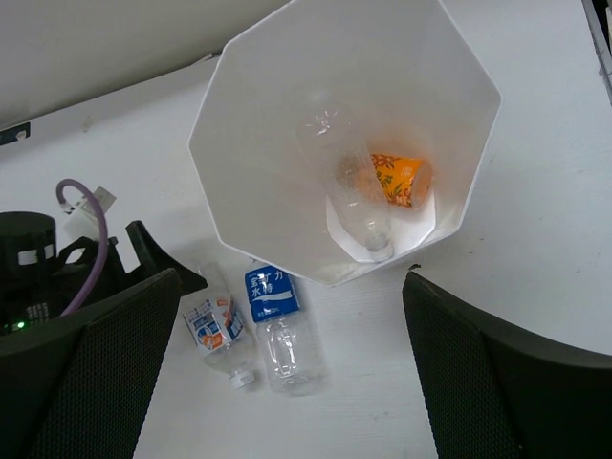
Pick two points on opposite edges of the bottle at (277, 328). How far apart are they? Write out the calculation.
Actual size ≈ 8.1 cm
Endpoints: (256, 334), (307, 320)
Apparent size = √((307 - 256)² + (334 - 320)²) = 53 px
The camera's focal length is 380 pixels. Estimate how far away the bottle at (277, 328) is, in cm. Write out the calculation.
Distance from the camera = focal length · actual size / apparent size = 380 · 8.1 / 53 = 58.1 cm
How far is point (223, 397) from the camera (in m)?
0.561
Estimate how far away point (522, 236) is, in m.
0.466
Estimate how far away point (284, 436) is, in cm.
52.4
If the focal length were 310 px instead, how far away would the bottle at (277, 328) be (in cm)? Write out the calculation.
Distance from the camera = focal length · actual size / apparent size = 310 · 8.1 / 53 = 47.4 cm
